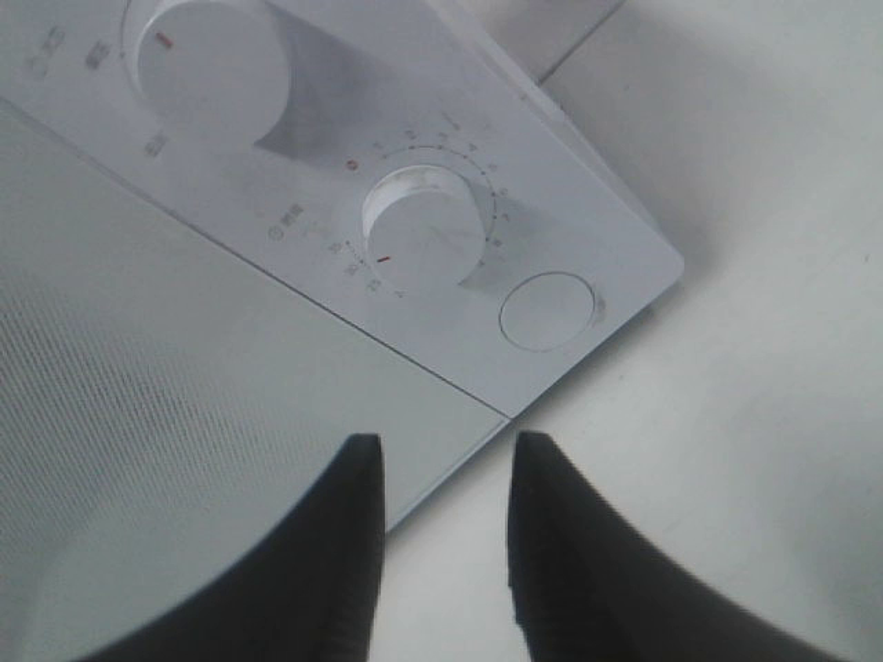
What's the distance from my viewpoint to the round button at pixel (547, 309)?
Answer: Maybe 9.8 in.
